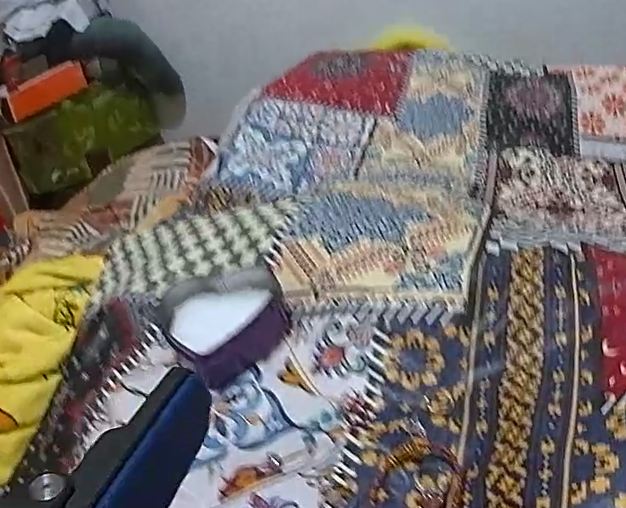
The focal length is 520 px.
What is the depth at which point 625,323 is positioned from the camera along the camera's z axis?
0.296 m

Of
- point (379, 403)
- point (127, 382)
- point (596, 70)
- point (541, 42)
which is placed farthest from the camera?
point (541, 42)

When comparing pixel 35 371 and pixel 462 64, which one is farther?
pixel 462 64

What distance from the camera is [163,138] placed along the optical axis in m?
2.056

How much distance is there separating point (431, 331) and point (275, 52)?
1.527 m

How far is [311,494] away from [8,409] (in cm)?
42.9

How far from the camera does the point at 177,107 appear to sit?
1.947 metres

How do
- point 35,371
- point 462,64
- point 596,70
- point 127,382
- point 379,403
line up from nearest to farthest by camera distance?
point 379,403 → point 127,382 → point 35,371 → point 596,70 → point 462,64

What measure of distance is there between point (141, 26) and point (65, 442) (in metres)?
1.793

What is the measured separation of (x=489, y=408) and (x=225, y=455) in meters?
0.168

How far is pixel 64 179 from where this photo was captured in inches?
67.84

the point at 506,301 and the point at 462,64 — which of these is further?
the point at 462,64

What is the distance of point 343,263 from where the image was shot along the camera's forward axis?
422mm

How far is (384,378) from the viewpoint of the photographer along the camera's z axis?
349mm

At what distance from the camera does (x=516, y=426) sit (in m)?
0.270

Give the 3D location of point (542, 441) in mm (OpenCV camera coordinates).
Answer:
(116, 100, 243)

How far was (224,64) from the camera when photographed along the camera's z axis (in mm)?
1774

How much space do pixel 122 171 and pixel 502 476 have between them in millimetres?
1274

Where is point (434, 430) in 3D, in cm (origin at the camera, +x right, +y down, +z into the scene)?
(7.1, 10.9, 30.4)

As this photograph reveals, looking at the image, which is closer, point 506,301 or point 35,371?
point 506,301

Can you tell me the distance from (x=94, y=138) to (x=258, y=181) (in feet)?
3.917

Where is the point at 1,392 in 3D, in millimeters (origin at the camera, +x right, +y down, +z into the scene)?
(-382, 165, 535)

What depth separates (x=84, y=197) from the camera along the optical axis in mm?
1293
